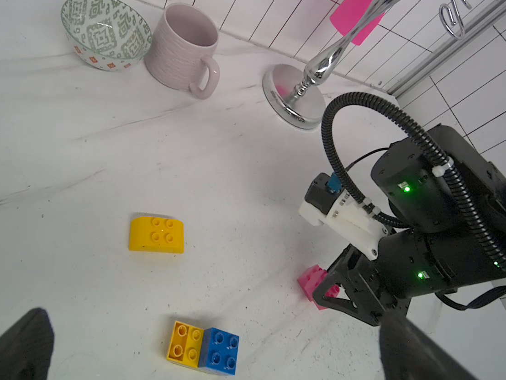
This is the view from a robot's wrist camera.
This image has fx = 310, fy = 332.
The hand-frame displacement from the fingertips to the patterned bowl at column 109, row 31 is 6.1 in to the left, 1.2 in up and 16.1 in forward.
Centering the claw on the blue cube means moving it 0.0 in to the right and 8.2 in down.
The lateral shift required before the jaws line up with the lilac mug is 2.1 in to the left.
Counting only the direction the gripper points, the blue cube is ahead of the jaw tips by 4.8 in.
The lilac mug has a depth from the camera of 17.5 in.
